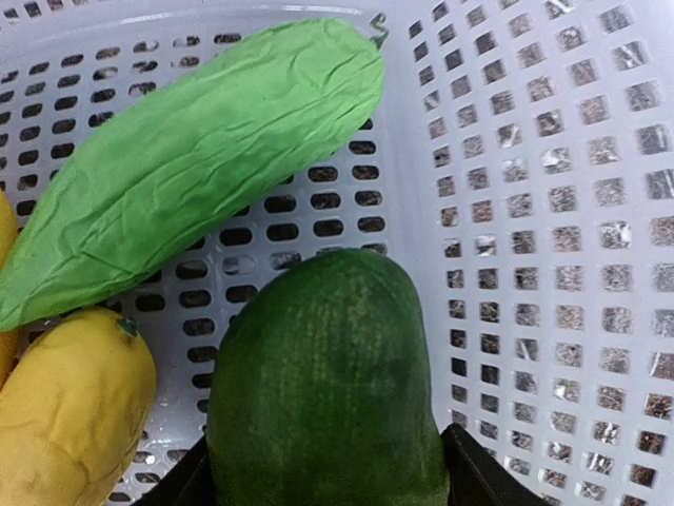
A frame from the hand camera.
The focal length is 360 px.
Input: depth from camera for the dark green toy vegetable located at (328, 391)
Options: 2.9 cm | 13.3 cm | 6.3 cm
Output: 6.3 cm
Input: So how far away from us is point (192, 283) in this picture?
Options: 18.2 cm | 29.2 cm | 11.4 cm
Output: 11.4 cm
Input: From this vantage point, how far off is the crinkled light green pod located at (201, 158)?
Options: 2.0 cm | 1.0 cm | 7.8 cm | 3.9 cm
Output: 7.8 cm
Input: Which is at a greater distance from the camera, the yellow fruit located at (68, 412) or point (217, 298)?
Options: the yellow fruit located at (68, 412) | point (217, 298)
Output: point (217, 298)
